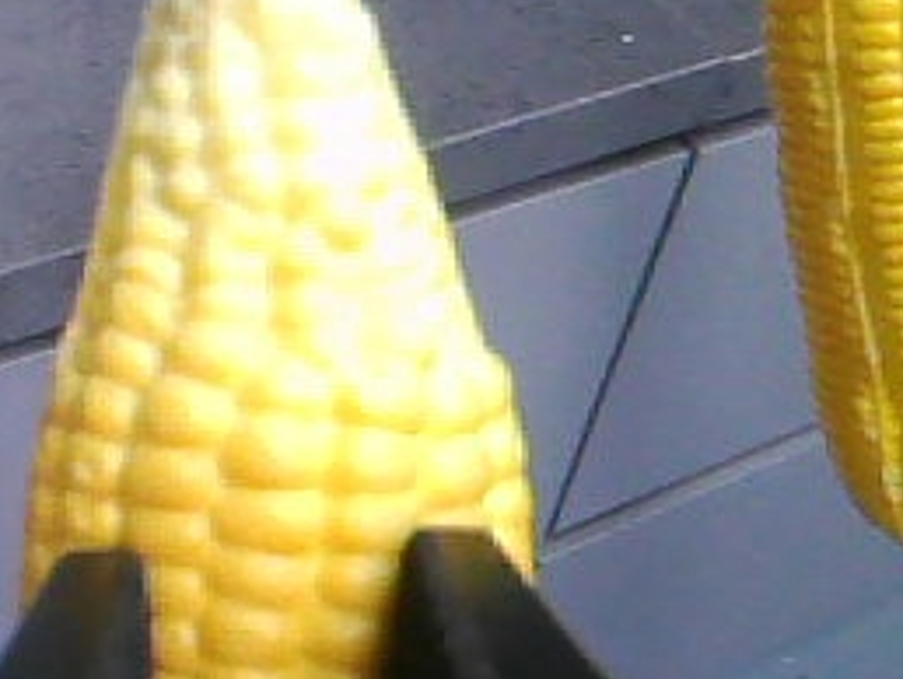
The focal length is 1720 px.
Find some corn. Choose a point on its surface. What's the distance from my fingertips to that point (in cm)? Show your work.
Where the fingertips would meet: pixel (273, 658), depth ≈ 12.0 cm
Corn: pixel (285, 397), depth ≈ 11.1 cm
Forward = object depth - fingertip depth = 11.1 - 12.0 = -0.9 cm
Right of the fingertips ≈ 0.1 cm
Down from the fingertips ≈ -1.9 cm
Distance = √(forward² + right² + down²) = √((-0.9)² + 0.1² + (-1.9)²) = 2.1 cm
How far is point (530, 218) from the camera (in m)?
0.830
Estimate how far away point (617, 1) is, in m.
0.861
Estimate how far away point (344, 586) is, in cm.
10.7
